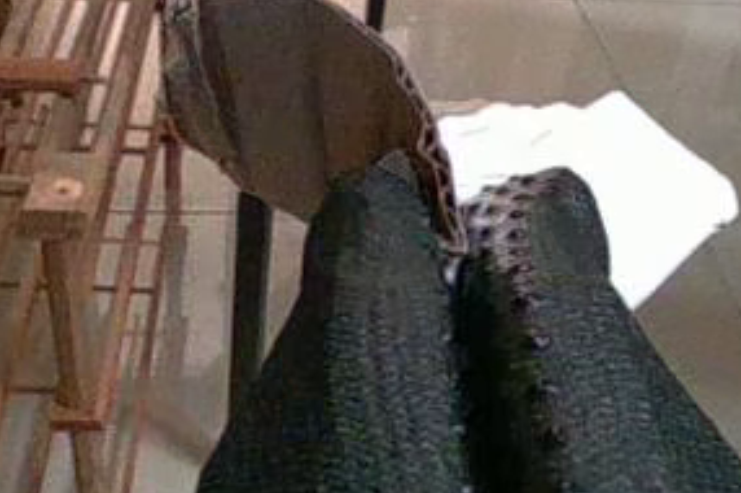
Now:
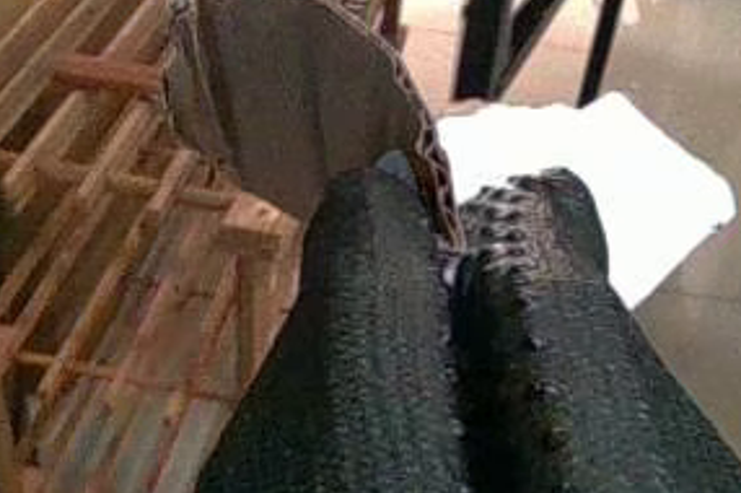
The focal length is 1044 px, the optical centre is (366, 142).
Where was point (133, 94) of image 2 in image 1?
out of view
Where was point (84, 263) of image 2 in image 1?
out of view
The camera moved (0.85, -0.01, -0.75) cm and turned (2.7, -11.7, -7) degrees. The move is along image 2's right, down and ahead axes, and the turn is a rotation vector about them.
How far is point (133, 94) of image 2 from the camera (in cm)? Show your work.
Same point in image 1: out of view, so can't triangulate
Depth by eye ≈ 66.4 cm
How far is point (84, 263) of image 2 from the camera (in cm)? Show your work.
Same point in image 1: out of view, so can't triangulate
Depth by eye ≈ 86.9 cm
